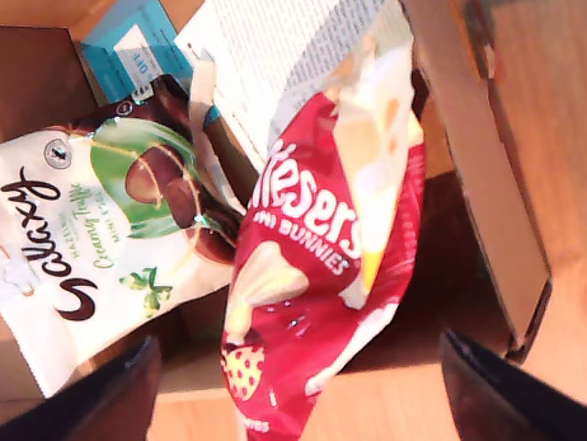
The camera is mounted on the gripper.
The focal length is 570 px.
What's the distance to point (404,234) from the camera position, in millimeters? Approx. 177 mm.
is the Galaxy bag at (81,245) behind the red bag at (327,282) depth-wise Yes.
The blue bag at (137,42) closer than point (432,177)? No.
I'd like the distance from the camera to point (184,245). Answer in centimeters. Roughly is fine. Approx. 26 cm.
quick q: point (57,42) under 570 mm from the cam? Yes.
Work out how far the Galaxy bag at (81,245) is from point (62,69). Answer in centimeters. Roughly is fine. Approx. 10 cm.
